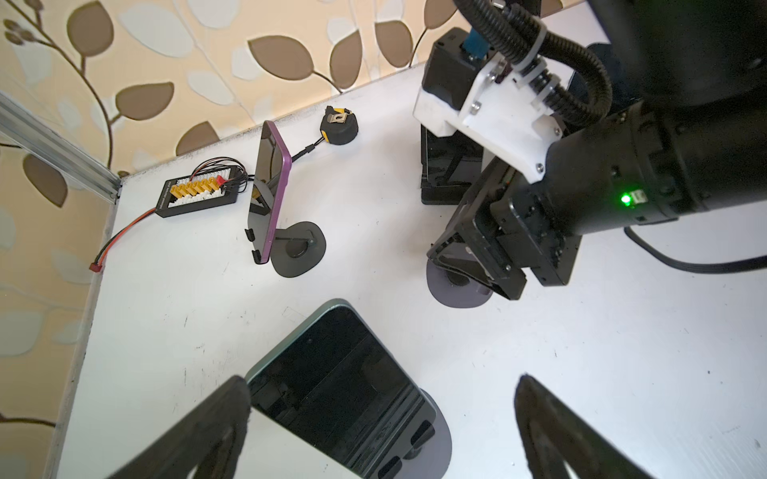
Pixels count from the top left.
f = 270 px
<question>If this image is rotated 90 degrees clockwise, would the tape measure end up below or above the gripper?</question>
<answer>above</answer>
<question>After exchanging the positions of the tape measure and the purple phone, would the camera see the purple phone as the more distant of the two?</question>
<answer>yes</answer>
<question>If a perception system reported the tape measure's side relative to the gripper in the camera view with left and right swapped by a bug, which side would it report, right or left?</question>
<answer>right</answer>
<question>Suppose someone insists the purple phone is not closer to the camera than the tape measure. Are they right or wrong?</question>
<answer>wrong</answer>
